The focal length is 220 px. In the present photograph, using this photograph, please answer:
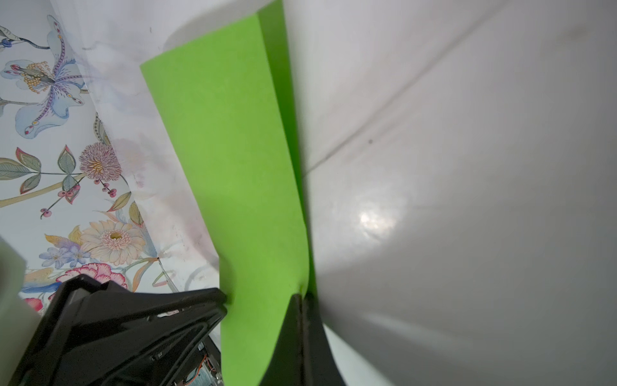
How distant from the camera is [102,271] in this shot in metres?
0.552

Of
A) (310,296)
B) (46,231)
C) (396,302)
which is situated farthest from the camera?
(46,231)

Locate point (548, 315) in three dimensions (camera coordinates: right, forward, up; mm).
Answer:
(44, 38, -22)

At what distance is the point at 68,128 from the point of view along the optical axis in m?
0.486

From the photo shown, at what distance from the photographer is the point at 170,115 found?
11.8 cm

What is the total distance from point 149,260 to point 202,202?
2.111 feet

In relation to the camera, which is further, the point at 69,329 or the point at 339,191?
the point at 69,329

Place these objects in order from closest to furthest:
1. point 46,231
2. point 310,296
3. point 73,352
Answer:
point 310,296, point 73,352, point 46,231

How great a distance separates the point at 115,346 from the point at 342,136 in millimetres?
160

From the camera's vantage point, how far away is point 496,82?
0.033m

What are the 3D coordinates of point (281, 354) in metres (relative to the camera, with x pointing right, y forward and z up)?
(-0.006, 0.063, -0.047)

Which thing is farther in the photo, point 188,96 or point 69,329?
point 69,329

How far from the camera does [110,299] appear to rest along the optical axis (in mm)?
137

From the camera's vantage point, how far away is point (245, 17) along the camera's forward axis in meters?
0.061

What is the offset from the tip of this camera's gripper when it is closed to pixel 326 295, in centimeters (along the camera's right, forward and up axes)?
(1.2, -0.9, 0.9)

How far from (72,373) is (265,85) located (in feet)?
0.536

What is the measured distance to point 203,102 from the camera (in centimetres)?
8.8

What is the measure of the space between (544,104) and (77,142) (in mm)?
728

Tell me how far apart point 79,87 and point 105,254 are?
0.383 m

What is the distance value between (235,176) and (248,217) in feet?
0.063

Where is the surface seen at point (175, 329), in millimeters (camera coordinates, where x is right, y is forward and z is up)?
(-75, 128, -82)

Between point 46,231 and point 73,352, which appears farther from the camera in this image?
point 46,231

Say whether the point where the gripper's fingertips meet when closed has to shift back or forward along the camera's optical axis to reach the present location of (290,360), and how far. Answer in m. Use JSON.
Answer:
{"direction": "back", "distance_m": 0.034}

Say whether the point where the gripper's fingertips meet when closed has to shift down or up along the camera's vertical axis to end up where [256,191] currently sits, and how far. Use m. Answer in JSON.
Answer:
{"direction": "up", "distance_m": 0.047}

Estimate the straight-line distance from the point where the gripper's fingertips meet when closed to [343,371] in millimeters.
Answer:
34

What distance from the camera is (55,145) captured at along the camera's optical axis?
475 millimetres

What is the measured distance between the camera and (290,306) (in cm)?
8.3
